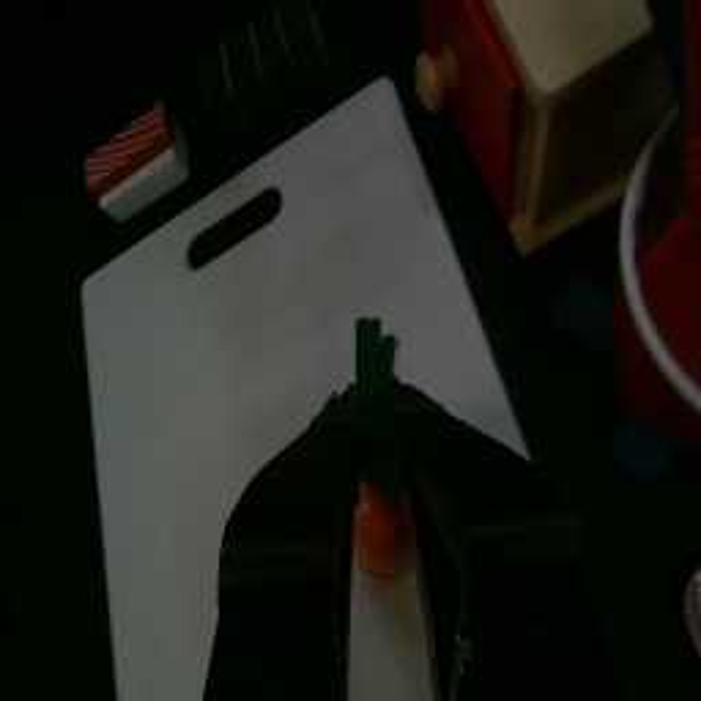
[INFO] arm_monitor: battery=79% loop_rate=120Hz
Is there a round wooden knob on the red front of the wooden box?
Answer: Yes, there is.
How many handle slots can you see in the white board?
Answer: Just one.
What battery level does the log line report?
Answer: 79%
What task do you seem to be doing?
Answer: You seem to be picking up or placing a toy carrot with the gripper.
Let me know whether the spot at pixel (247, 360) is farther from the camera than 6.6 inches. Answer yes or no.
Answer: yes
